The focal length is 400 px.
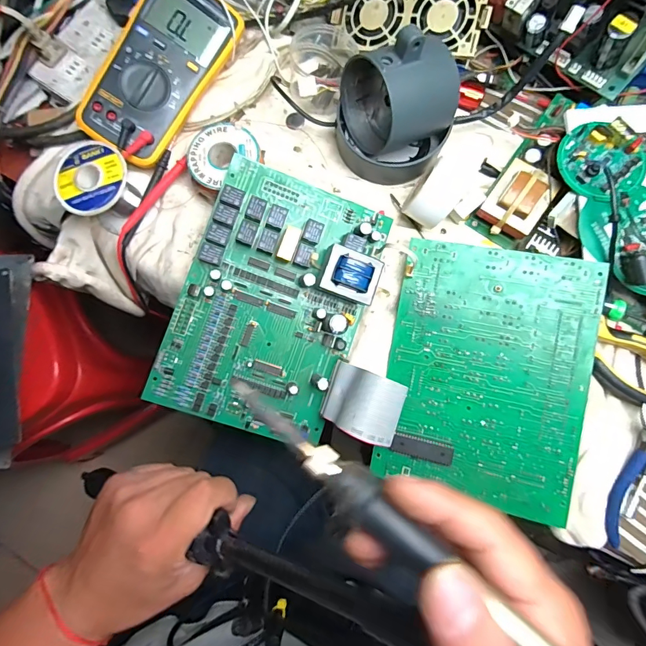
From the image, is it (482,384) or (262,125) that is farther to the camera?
(262,125)

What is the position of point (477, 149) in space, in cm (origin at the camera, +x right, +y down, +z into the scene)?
(15.3, -17.4, 39.5)

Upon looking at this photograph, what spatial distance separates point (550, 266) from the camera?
0.344m

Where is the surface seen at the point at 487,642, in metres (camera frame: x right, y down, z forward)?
(0.056, 0.108, 0.147)

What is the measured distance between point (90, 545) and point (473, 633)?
24.1cm

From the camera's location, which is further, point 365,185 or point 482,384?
point 365,185

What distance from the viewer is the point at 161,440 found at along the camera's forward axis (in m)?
1.053

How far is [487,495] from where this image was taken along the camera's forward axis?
0.356 m

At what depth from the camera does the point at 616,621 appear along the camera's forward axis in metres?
0.706

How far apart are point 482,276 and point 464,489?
183mm

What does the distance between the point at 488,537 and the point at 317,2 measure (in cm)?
47.1

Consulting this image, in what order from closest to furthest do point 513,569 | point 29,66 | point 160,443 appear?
point 513,569, point 29,66, point 160,443

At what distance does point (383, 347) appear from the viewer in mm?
376

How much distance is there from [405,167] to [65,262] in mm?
344

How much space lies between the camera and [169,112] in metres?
0.367

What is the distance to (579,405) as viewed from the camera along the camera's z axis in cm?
34.1

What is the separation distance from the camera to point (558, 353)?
1.129 feet

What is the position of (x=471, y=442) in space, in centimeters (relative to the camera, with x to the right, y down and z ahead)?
(12.7, 10.1, 35.9)

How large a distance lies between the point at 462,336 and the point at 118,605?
31.3 cm

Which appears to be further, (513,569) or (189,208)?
(189,208)

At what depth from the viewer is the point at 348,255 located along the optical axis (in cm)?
34.0

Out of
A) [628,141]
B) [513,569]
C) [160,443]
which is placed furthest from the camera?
[160,443]

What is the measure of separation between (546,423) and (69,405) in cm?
64.6
